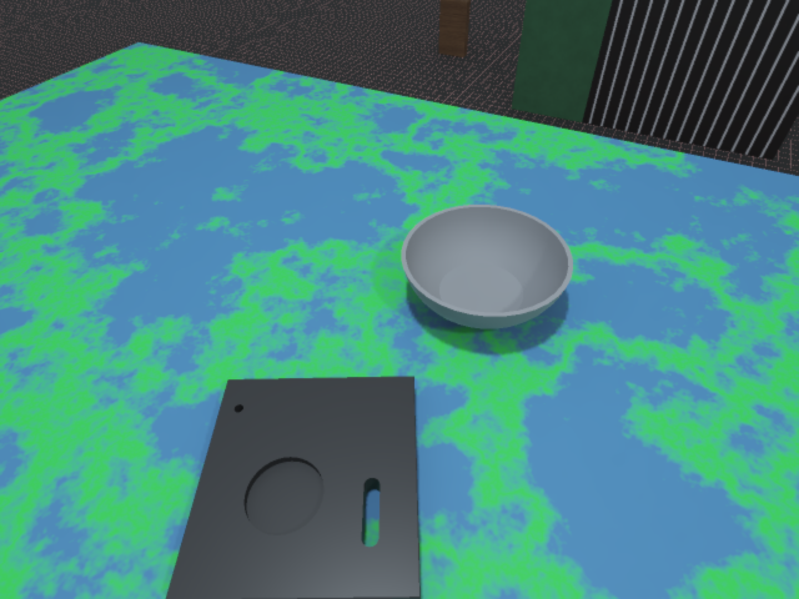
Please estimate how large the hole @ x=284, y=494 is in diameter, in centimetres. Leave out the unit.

3.8

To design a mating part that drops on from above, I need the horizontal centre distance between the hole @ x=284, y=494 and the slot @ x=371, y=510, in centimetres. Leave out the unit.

4.3

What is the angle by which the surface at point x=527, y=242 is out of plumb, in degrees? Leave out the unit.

30

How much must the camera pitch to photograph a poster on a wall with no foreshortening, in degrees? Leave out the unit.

46

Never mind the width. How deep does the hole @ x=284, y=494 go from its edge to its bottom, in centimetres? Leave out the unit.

0.5

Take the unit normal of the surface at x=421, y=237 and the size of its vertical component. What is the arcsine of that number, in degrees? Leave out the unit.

19

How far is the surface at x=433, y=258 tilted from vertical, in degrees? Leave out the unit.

42

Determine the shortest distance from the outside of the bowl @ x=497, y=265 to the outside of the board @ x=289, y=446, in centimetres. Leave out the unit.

4.2

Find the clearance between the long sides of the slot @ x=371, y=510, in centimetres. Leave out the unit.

0.8

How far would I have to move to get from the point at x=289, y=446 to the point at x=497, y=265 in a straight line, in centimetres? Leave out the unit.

19.5

